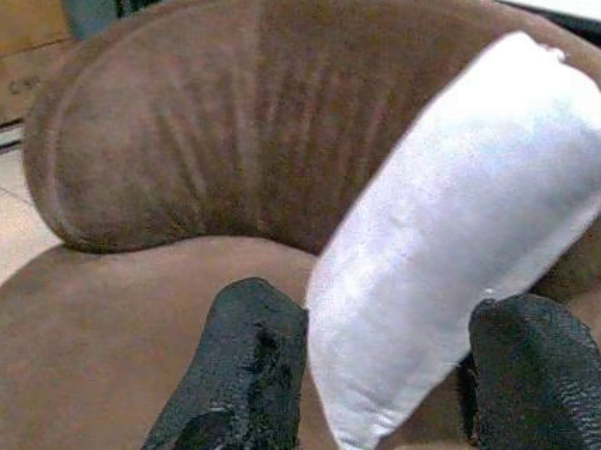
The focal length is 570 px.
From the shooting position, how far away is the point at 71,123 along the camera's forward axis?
2.580ft

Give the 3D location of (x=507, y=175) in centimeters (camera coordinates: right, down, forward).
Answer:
(16.5, -3.9, 44.8)

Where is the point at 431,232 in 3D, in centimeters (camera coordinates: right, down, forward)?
(11.4, 0.7, 49.0)

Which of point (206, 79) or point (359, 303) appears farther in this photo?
point (206, 79)

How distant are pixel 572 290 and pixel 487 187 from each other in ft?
0.426

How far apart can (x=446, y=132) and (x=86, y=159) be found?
505mm

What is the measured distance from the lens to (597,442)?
59 millimetres

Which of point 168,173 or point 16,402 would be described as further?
point 168,173

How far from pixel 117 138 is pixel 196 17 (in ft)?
0.664

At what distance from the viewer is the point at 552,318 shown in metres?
0.089

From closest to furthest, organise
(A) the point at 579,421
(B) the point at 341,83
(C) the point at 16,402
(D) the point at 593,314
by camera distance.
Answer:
(A) the point at 579,421
(D) the point at 593,314
(C) the point at 16,402
(B) the point at 341,83

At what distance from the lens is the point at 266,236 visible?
906 mm

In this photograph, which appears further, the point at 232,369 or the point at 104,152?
the point at 104,152

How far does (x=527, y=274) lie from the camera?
1.542 ft

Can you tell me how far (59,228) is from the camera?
83.8 cm

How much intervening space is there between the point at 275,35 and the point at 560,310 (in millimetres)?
770

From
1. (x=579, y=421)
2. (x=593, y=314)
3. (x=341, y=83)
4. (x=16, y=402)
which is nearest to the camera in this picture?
(x=579, y=421)

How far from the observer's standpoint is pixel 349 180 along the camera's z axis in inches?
31.11

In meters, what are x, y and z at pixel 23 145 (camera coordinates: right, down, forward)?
(-0.370, -0.105, 0.812)

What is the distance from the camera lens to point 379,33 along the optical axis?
76.7cm

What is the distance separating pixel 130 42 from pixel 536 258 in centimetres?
61.4

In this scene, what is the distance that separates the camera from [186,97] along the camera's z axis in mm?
823

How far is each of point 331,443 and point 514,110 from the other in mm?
365
